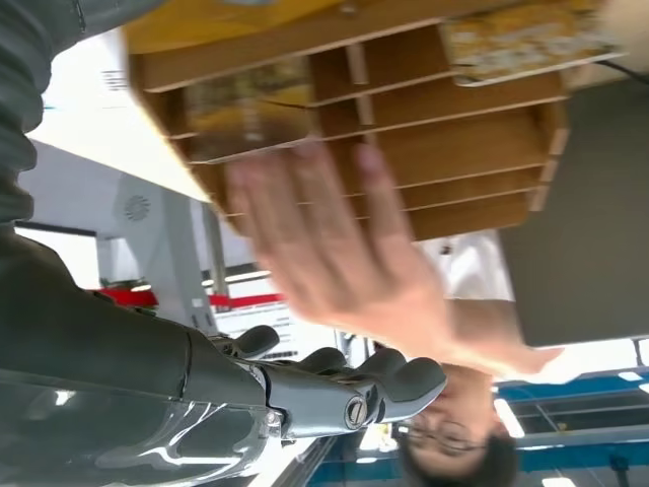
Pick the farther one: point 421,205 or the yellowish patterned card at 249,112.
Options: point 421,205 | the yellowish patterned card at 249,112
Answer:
point 421,205
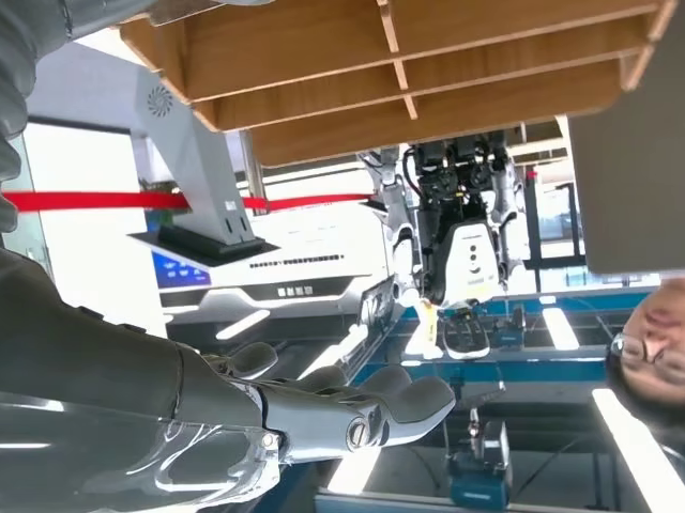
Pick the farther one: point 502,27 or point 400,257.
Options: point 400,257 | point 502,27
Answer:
point 400,257
